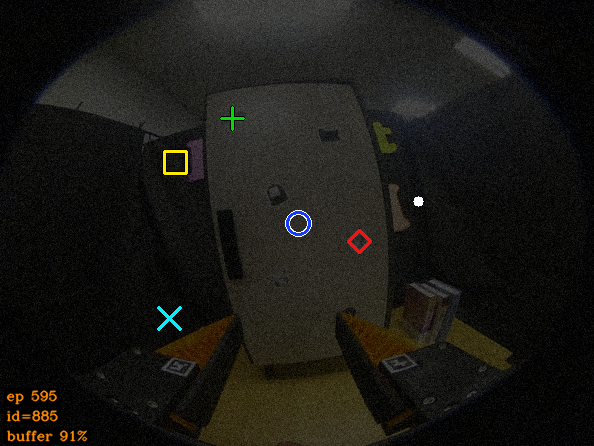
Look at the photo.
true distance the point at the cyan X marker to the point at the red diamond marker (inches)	39.0
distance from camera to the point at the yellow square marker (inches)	39.3
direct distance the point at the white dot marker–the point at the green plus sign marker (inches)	42.5
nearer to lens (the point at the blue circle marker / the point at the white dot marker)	point at the blue circle marker
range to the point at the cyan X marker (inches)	29.9
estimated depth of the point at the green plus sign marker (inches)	13.0
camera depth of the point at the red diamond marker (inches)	14.0
